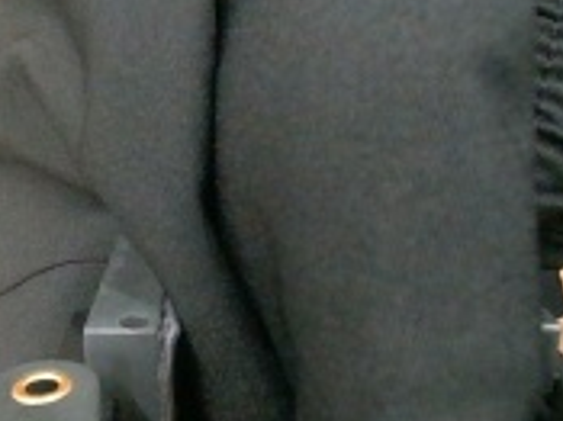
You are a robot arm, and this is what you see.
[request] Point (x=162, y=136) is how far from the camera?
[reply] Around 3.1 in.
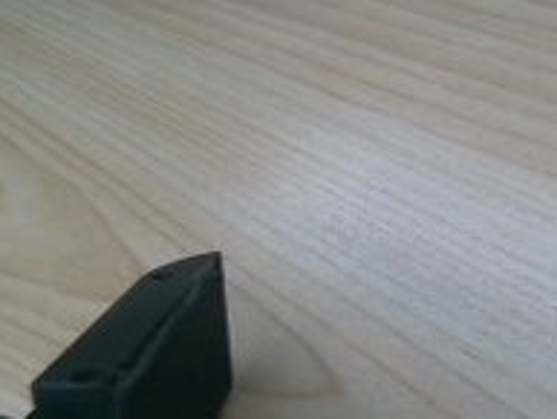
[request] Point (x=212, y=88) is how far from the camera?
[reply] Around 5.8 in.
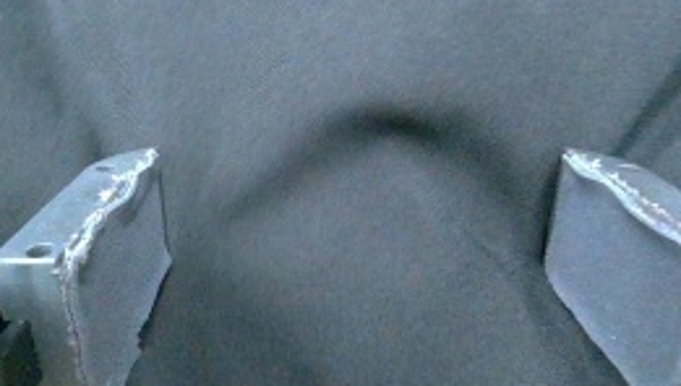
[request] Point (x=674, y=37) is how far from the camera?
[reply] Around 5.4 in.
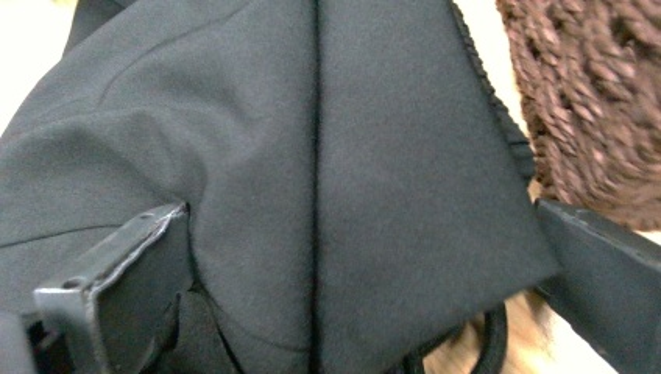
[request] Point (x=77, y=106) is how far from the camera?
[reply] Around 5.0 in.
